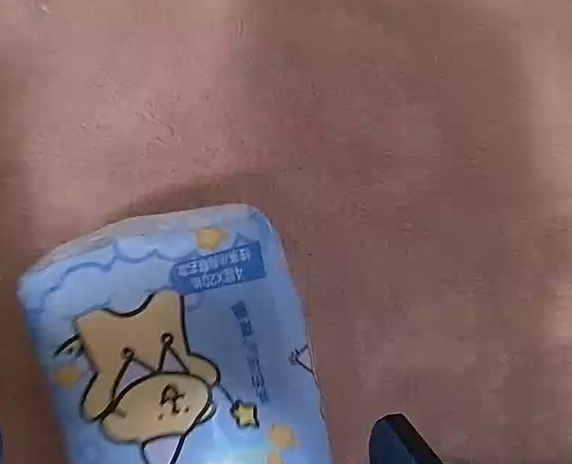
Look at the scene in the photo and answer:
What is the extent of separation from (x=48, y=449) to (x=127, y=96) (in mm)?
118

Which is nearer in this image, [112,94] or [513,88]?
[112,94]

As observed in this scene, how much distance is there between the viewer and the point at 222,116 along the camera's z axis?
0.131 m

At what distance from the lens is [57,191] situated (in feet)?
0.399

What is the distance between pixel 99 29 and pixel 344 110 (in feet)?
0.273

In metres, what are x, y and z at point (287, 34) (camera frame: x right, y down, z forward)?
(0.003, -0.065, 0.136)

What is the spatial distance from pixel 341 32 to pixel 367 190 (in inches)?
2.13

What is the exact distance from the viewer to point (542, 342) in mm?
144

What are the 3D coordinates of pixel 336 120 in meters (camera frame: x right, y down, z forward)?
(0.017, -0.035, 0.136)

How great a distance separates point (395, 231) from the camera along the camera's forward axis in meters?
0.137

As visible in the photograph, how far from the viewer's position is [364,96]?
0.453 ft

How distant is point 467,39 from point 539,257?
0.082 metres

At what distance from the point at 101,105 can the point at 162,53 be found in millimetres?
25

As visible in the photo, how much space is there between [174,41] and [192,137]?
0.111ft

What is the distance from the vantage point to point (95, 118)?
0.409 ft

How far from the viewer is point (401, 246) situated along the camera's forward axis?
137 mm

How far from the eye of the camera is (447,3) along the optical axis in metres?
0.147

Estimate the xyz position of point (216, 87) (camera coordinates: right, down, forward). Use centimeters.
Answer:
(-2.0, -4.5, 13.1)

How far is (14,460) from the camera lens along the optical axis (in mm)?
114
